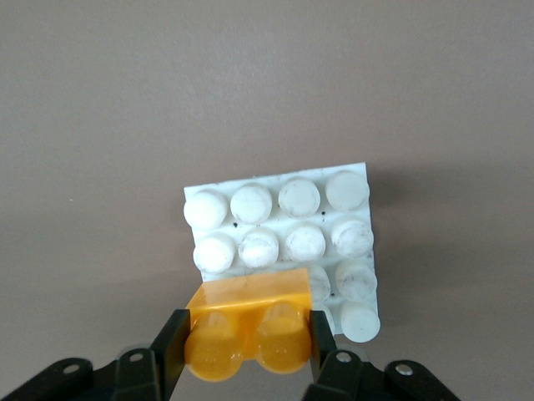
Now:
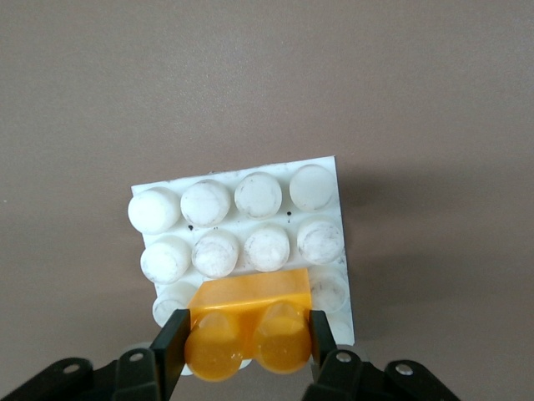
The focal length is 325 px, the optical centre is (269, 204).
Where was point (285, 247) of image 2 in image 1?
[322, 243]
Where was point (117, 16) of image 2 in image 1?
[174, 37]
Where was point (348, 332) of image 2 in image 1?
[375, 319]
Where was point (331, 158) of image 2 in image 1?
[363, 164]
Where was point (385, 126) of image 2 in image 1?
[411, 136]
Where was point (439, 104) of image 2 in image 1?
[460, 116]
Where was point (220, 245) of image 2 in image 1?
[265, 240]
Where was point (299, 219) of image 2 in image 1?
[332, 218]
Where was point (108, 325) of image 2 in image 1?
[159, 311]
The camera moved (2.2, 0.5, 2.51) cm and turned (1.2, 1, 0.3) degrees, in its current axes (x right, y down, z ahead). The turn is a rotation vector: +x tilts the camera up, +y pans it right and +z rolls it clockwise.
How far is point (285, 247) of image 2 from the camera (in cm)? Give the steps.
In image 1: (322, 243)
Lens distortion: small
With the camera's turn undone = (322, 243) rotated by (-1.2, -1, -0.3) degrees = (317, 250)
Shift in x = 317 - 285 = 32 px
Pixels from centre = 317 - 269 = 48 px
Depth = (focal length * move right - pixels from centre * move ahead) / shift = (325 * 2.2 - 48 * 2.51) / 32 = (715 - 120.48) / 32 = 594.52 / 32 = 18.6 cm
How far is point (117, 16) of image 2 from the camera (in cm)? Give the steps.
In image 1: (174, 37)
Lens distortion: small
With the camera's turn undone = (174, 37) rotated by (-1.2, -1, -0.3) degrees = (168, 45)
Shift in x = 168 - 117 = 51 px
Pixels from centre = 168 - 269 = -101 px
Depth = (focal length * move right - pixels from centre * move ahead) / shift = (325 * 2.2 - (-101) * 2.51) / 51 = (715 - (-253.51)) / 51 = 968.51 / 51 = 19.0 cm
